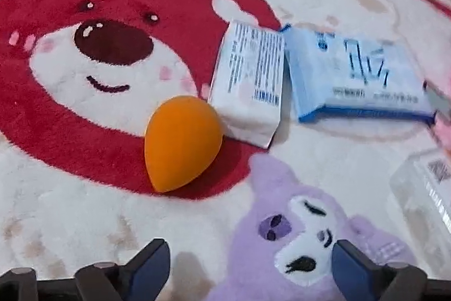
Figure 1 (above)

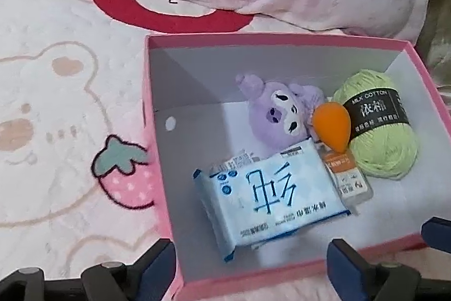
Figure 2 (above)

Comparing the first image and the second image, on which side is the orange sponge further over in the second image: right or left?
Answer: Right.
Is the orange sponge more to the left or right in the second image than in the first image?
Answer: Right.
